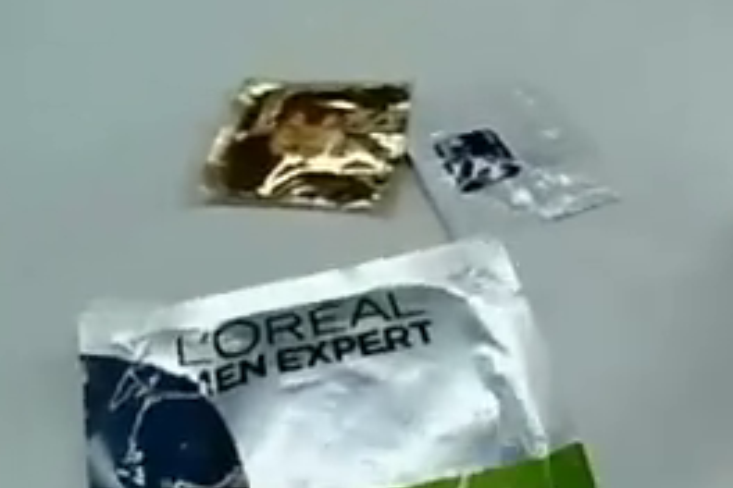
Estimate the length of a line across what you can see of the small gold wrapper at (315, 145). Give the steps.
Real size ≈ 6.5 cm
Edges: (215, 143), (404, 147)
Apparent size = √((404 − 215)² + (147 − 143)²) = 189 px
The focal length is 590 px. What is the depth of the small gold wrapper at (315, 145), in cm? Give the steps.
Depth = focal length × real size ÷ apparent size = 590 × 6.5 ÷ 189 = 20.3 cm
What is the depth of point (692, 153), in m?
0.191
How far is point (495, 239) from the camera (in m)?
0.168
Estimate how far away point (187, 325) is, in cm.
15.5
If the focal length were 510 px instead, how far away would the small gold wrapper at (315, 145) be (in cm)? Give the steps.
Depth = focal length × real size ÷ apparent size = 510 × 6.5 ÷ 189 = 17.5 cm
